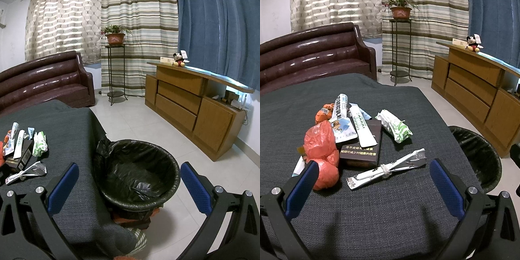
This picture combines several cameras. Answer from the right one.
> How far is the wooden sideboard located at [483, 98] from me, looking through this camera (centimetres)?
Its depth is about 86.7 centimetres.
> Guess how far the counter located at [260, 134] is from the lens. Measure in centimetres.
Roughly 24.4 centimetres from the viewpoint.
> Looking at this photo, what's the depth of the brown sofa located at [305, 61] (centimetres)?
Looks like 161.9 centimetres.
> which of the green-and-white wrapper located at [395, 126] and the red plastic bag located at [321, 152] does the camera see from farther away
The green-and-white wrapper is more distant.
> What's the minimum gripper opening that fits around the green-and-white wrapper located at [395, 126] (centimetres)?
2.8 centimetres or so.
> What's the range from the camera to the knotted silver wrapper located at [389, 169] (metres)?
The camera is 0.166 metres from the knotted silver wrapper located at [389, 169].
